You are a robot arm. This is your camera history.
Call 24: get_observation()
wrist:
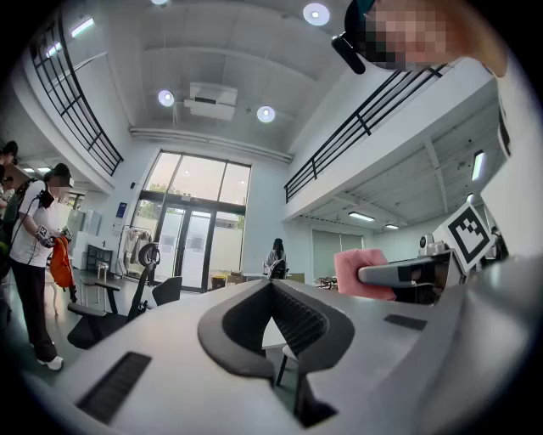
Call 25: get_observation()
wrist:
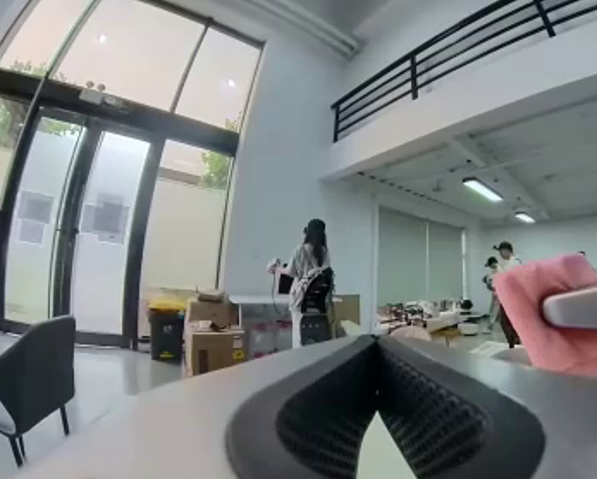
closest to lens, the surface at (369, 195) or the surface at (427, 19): surface at (427, 19)
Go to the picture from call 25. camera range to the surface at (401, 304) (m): 4.57
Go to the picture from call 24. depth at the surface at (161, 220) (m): 3.14
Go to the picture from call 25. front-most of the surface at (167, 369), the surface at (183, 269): surface at (167, 369)
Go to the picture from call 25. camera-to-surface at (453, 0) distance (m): 2.09
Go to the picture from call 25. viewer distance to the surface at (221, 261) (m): 3.26
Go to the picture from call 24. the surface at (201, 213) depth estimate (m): 3.68
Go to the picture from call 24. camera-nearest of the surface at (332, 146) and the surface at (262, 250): surface at (332, 146)
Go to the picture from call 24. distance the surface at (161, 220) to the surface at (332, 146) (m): 4.99
